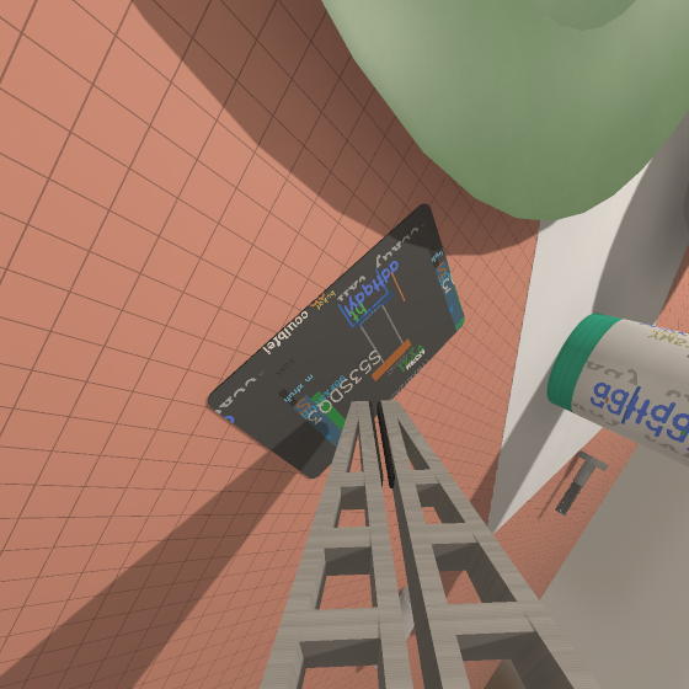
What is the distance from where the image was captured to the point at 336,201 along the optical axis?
0.078 m

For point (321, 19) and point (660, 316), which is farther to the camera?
point (660, 316)

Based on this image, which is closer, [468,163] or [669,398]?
[468,163]

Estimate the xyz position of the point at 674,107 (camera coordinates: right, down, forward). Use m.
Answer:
(0.138, -0.099, 0.128)

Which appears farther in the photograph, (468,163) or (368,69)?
(468,163)

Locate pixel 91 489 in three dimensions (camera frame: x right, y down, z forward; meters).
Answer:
(-0.058, 0.033, 0.070)

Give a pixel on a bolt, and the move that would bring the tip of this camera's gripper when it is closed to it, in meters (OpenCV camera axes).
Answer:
[580, 481], offset (0.226, 0.118, 0.212)

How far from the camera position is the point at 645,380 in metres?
0.159

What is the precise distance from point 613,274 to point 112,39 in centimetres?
25.5

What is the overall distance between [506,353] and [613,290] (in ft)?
0.385

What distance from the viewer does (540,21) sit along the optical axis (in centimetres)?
8.6

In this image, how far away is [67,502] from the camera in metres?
0.069

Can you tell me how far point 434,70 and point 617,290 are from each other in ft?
0.728

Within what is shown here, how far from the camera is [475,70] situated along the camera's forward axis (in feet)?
0.236

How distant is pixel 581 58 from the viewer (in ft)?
0.323

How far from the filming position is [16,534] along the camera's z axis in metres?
0.065

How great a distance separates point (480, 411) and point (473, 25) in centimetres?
14.9

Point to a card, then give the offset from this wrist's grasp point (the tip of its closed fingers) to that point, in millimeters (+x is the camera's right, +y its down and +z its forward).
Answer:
(347,347), offset (-8, -18, 4)

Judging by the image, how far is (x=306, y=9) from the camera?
6.0 centimetres
